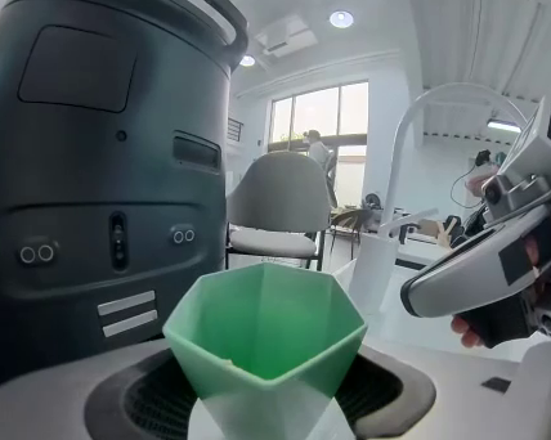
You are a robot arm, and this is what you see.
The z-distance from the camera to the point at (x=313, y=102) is 199.6 inches.
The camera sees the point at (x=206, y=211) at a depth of 15.0 inches.
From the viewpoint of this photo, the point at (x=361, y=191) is 180.1 inches away.
